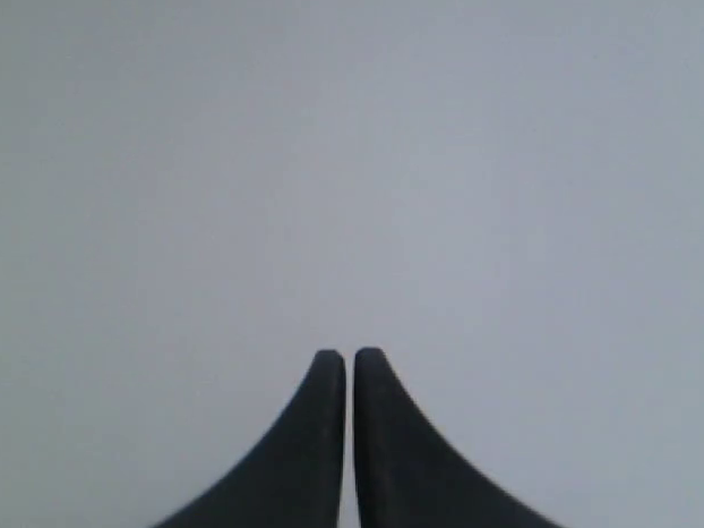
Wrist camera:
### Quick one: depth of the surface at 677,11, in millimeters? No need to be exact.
382

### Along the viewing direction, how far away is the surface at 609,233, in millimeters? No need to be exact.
366

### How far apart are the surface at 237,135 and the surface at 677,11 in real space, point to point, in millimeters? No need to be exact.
315

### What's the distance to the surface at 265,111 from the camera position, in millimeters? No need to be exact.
372

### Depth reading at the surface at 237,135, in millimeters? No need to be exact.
371

